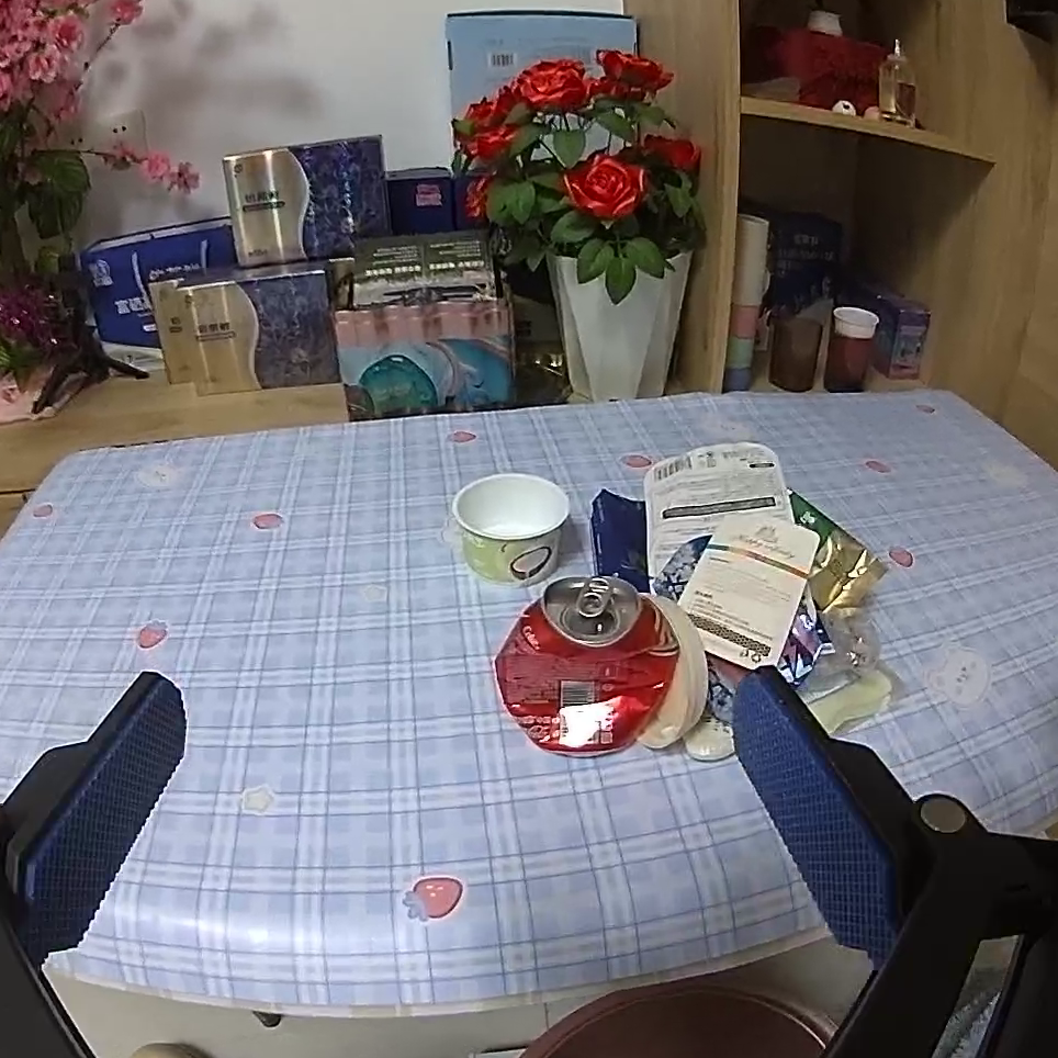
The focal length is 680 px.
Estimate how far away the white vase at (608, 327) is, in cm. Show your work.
Actual span ≈ 14.1 cm
Edge pixels: (560, 329), (677, 326)
Span in pixels = √((677 - 560)² + (329 - 326)²) = 117 px
Distance from the camera = focal length · actual span / span in pixels = 680 · 14.1 / 117 = 81.9 cm
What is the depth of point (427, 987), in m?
0.26
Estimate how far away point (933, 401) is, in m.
0.75
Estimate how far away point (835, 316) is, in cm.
79.4
